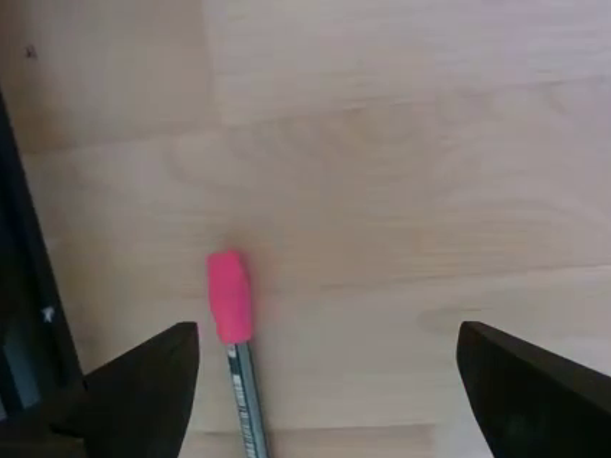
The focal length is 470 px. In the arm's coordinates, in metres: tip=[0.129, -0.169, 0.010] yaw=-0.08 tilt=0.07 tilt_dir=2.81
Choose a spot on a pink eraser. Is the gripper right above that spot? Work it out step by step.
Pink eraser: pixel (226, 275)
Where the gripper would land: (319, 301)
Error right in the picture ≈ -0.026 m
Error up in the picture ≈ 0.009 m
Picture right, in the arm's axes = (cos(yaw), sin(yaw)) = (cos(-0.08), sin(-0.08)) = (0.997, -0.080)
Picture up, in the arm's axes = (-sin(yaw), cos(yaw)) = (0.080, 0.997)
Move = error right · picture right + error up · picture up = -0.026 · (0.997, -0.080) + 0.009 · (0.080, 0.997) = (-0.025, 0.011) m
Goal = tip + move = (0.129, -0.169) + (-0.025, 0.011) = (0.104, -0.158) m
Distance to move = √((-0.025)² + 0.011²) = 0.027 m
Lined up (within 0.02 m)? 0.027 ≥ 0.02, so no
